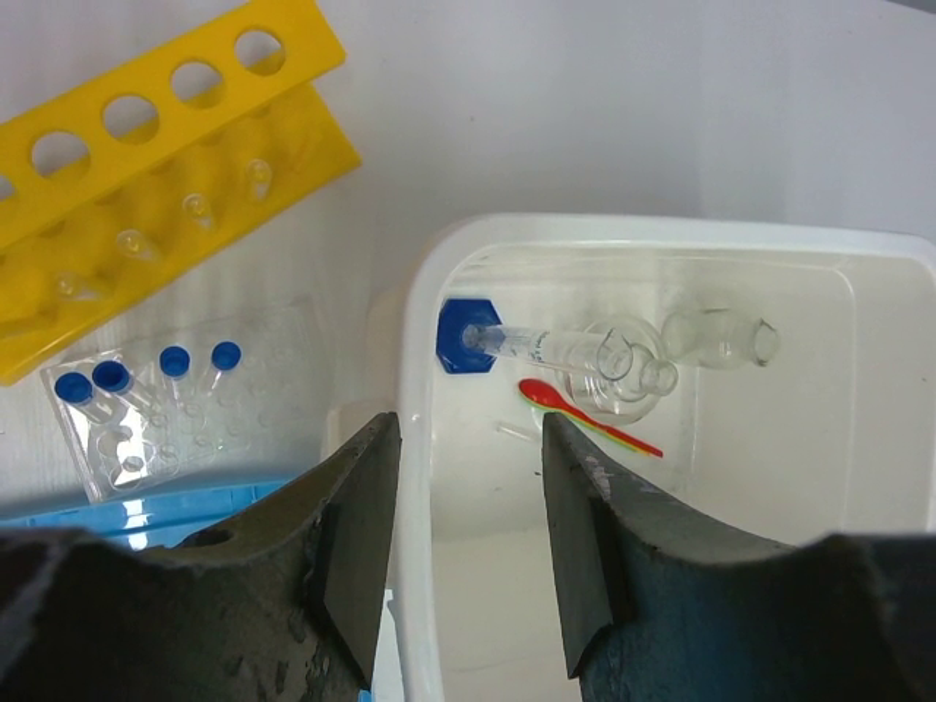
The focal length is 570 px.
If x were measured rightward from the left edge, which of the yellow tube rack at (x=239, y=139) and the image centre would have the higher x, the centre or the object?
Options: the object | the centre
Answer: the centre
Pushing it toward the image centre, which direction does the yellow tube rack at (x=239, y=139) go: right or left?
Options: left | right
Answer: right
